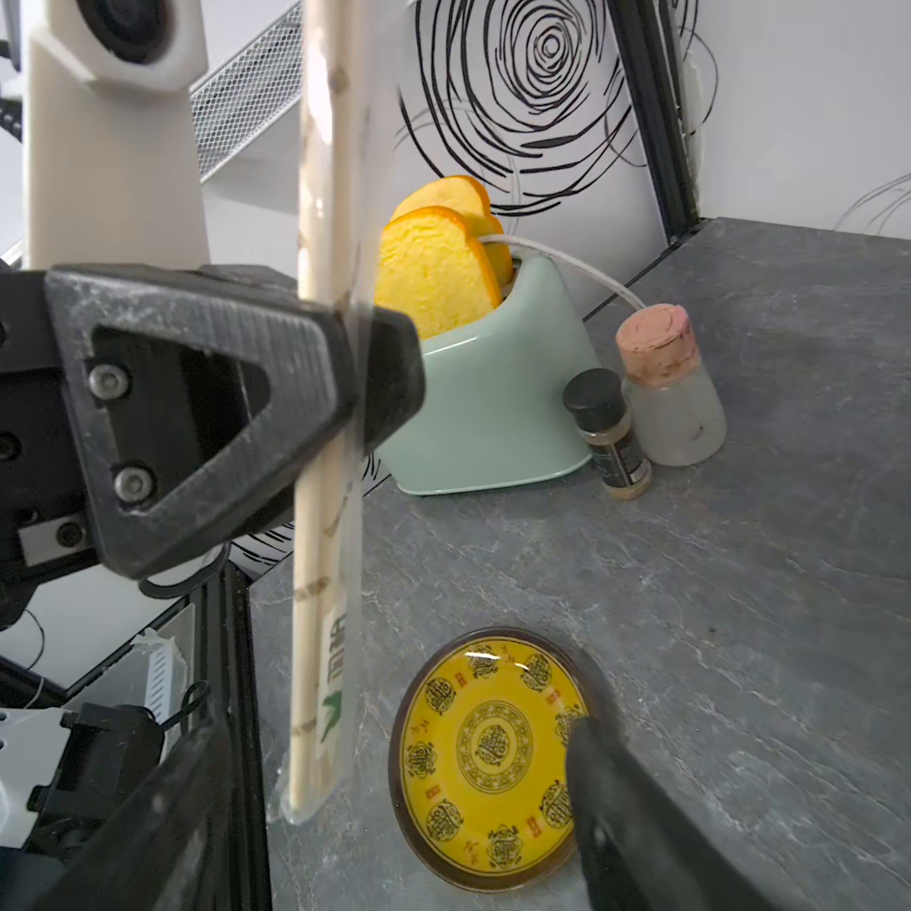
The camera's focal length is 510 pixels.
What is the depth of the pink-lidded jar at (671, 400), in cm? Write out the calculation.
Real size ≈ 12.0 cm
Endpoints: (638, 312), (694, 462)
Apparent size = √((694 - 638)² + (462 - 312)²) = 160 px
Distance from the camera = focal length · real size / apparent size = 510 · 12.0 / 160 = 38.2 cm
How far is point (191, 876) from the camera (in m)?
0.080
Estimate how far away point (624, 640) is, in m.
0.348
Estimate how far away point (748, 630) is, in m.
0.313
